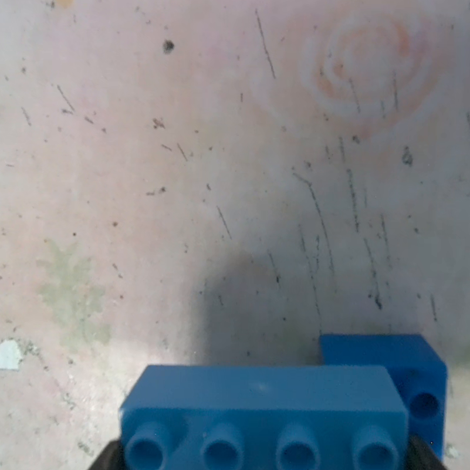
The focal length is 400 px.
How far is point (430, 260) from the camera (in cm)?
12.0
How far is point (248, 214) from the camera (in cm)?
12.2
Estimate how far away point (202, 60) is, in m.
0.117
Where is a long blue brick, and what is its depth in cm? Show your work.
Position in the image: (267, 453)
Edge pixels: (125, 458), (404, 458)
Size in the image = 404 - 125 = 279 px
Physical size ≈ 5.4 cm
Distance from the camera = focal length · physical size / size in the image = 400 · 5.4 / 279 = 7.7 cm
